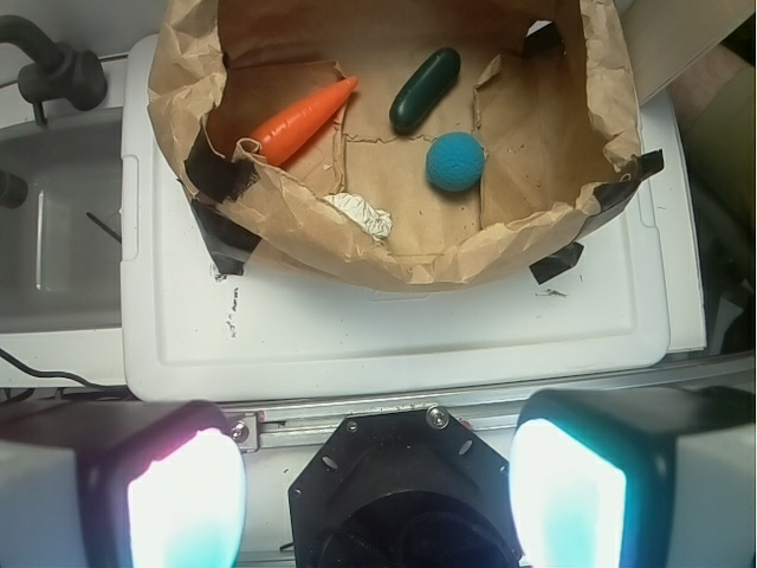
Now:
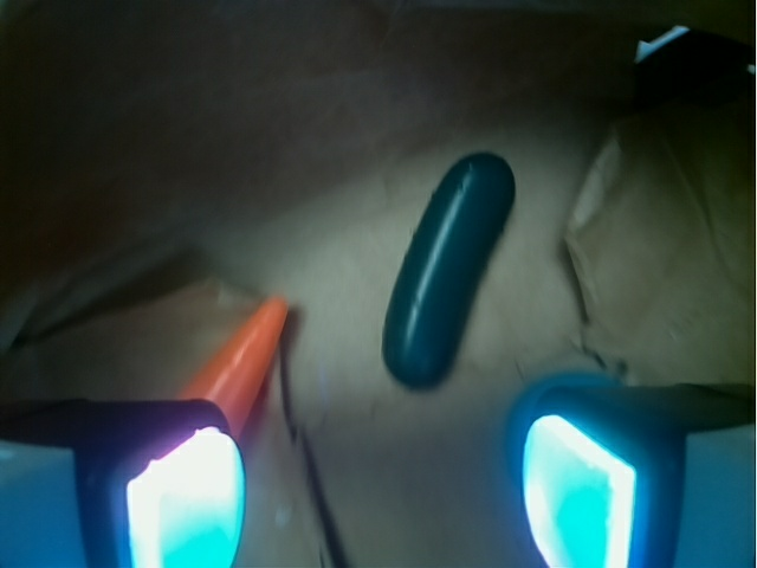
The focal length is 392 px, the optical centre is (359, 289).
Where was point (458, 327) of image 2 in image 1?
[422, 111]
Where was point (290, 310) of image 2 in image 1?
[354, 91]
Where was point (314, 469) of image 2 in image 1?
[344, 155]
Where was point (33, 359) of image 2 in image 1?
[224, 78]
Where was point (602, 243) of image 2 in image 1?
[489, 103]
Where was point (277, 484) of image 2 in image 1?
[326, 157]
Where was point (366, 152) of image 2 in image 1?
[407, 38]
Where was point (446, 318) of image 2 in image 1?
[418, 105]
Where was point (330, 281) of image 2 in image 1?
[375, 85]
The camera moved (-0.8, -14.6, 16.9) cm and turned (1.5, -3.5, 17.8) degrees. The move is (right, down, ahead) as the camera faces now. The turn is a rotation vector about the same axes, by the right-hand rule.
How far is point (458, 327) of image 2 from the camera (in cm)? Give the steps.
Same point in image 1: (422, 111)
Lens distortion: small
Without the rotation = (422, 111) rotated by (-1.5, 3.5, -17.8) degrees = (390, 108)
Parallax in y = 108 - 327 = -219 px
Pixels from centre = 108 - 289 = -181 px
Depth = (focal length · move down - pixels from centre · move ahead) / parallax = (392 · (-14.6) - (-181) · 16.9) / (-219) = (-5723.2 - (-3058.9)) / (-219) = -2664.3 / (-219) = 12.2 cm
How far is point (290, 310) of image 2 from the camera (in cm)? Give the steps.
Same point in image 1: (354, 91)
Lens distortion: small
Without the rotation = (354, 91) rotated by (-1.5, 3.5, -17.8) degrees = (320, 111)
Parallax in y = 111 - 310 = -199 px
Pixels from centre = 111 - 289 = -178 px
Depth = (focal length · move down - pixels from centre · move ahead) / parallax = (392 · (-14.6) - (-178) · 16.9) / (-199) = (-5723.2 - (-3008.2)) / (-199) = -2715 / (-199) = 13.6 cm
